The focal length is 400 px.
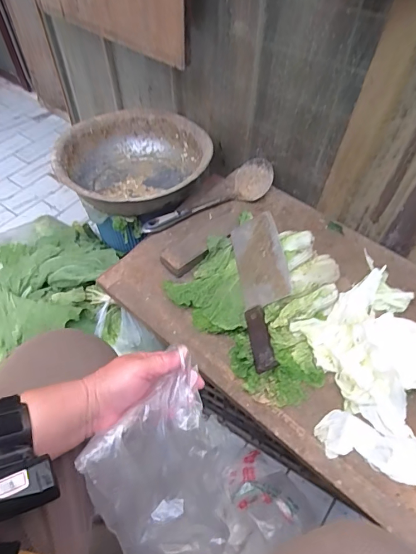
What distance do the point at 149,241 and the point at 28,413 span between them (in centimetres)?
48.7

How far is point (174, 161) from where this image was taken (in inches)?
37.78

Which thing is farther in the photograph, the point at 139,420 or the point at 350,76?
the point at 350,76

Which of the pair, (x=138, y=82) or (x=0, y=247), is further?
(x=0, y=247)

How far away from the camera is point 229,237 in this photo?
0.767m

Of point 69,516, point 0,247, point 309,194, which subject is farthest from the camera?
point 0,247

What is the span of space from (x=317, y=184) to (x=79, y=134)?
541mm

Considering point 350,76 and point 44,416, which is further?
point 350,76

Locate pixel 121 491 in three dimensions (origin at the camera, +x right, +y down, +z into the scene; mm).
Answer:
(-78, 195, 360)

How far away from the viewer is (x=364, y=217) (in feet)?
2.649

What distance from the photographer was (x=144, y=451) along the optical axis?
385 millimetres

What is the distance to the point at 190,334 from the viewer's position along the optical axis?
2.243ft

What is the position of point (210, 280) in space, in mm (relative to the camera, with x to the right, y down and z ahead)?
(5, 6, 722)

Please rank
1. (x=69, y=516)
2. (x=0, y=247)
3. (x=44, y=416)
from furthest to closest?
(x=0, y=247)
(x=69, y=516)
(x=44, y=416)

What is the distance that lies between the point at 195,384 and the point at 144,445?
0.076 metres

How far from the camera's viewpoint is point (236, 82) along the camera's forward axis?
31.42 inches

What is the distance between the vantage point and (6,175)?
4.499ft

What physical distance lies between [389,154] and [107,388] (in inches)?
24.04

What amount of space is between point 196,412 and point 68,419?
0.124 m

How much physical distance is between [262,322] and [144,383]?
29.3 cm

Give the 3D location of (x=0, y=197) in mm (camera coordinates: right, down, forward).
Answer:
(-684, -264, 1308)

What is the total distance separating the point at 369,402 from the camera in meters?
0.593

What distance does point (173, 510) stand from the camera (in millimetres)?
412
